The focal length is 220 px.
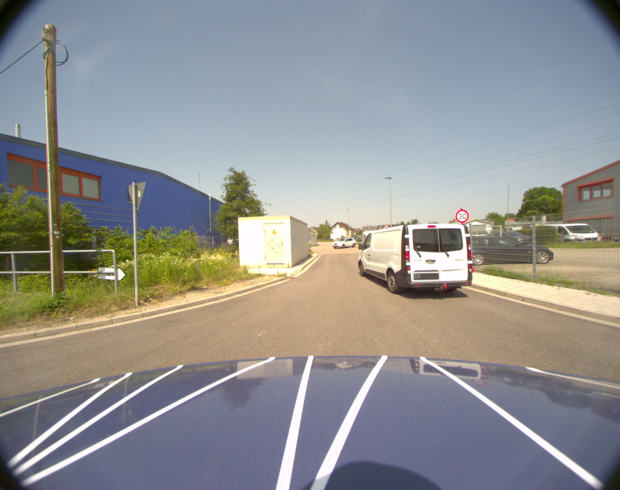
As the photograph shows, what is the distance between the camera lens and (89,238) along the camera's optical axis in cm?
1156

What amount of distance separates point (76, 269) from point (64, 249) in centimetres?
181

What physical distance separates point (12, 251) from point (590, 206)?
136 feet

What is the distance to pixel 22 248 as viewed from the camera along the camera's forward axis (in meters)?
8.88

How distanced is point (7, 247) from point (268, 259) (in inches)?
410

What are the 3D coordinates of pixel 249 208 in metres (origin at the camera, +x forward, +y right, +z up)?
(24.37, -6.88, 4.29)

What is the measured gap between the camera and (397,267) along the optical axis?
19.3ft

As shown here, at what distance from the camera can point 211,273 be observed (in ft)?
28.7

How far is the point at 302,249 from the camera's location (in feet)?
51.1

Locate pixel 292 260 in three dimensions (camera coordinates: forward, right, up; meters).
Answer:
(12.12, -1.05, -0.75)

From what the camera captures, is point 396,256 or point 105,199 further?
point 105,199

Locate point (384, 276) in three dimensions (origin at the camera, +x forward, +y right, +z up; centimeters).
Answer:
(669, 225, -90)

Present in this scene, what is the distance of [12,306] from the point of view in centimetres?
542

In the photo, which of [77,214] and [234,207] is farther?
[234,207]

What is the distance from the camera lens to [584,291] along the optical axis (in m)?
5.64

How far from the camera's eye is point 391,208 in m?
21.6

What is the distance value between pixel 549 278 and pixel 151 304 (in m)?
12.7

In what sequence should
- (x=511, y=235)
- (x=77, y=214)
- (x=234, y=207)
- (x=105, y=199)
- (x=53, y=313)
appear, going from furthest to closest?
1. (x=234, y=207)
2. (x=105, y=199)
3. (x=77, y=214)
4. (x=511, y=235)
5. (x=53, y=313)

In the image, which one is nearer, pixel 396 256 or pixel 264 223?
pixel 396 256

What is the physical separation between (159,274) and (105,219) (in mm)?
11696

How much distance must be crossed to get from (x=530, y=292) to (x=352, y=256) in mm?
15016

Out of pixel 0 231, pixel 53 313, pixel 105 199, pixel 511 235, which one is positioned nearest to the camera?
pixel 53 313

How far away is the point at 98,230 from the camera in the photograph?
14.3 m
